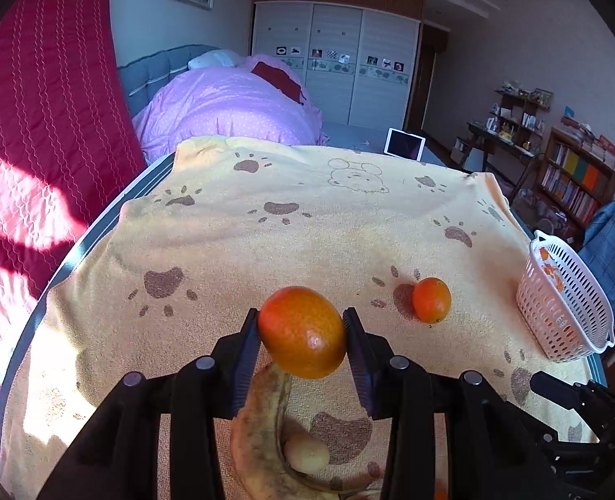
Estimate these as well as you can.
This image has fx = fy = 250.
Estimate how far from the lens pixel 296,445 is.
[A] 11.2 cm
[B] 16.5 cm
[A] 11.2 cm
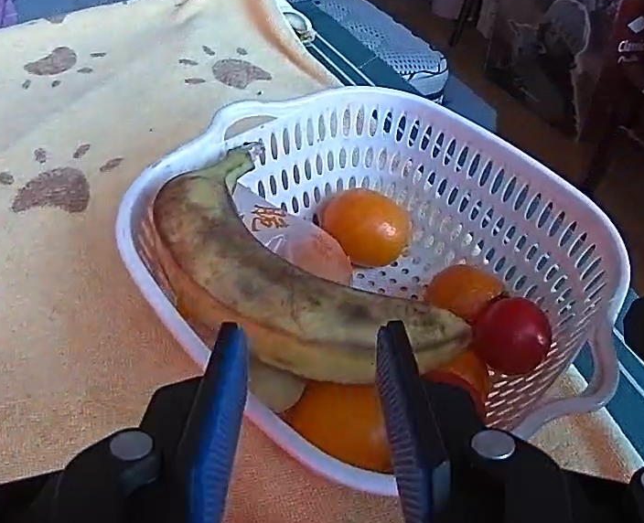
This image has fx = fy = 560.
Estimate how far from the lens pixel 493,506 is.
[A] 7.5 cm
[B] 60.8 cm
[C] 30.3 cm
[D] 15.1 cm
[A] 7.5 cm
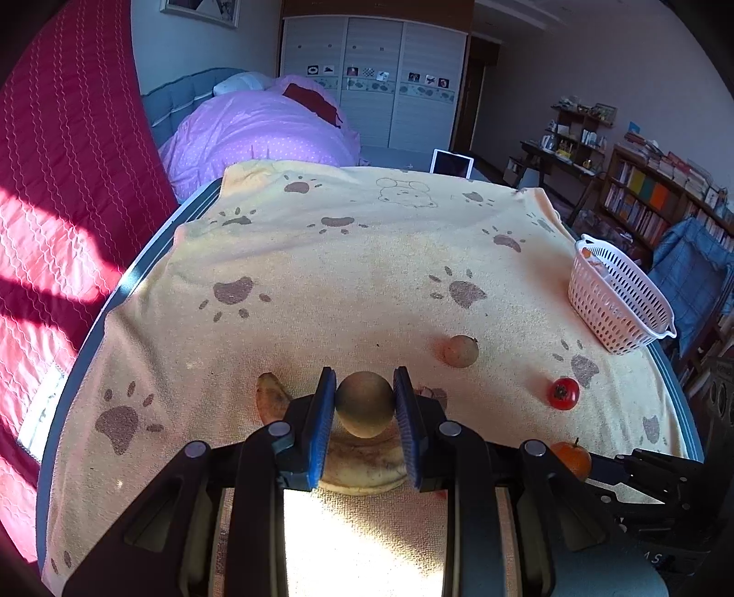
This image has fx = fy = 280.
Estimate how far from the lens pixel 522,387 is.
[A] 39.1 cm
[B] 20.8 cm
[B] 20.8 cm
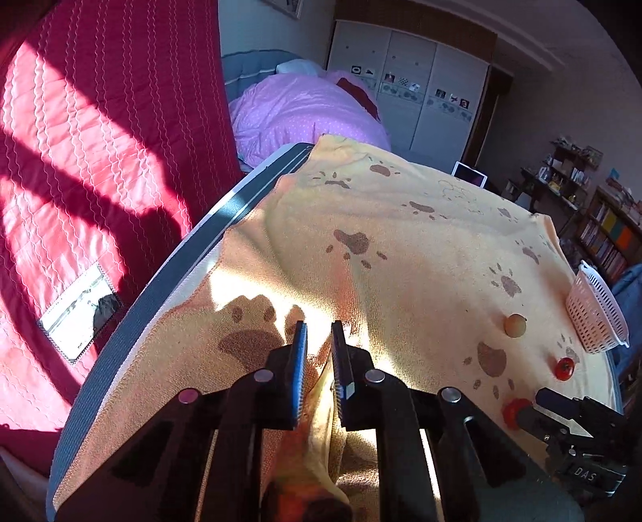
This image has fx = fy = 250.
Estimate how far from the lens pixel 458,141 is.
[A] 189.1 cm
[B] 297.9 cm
[B] 297.9 cm
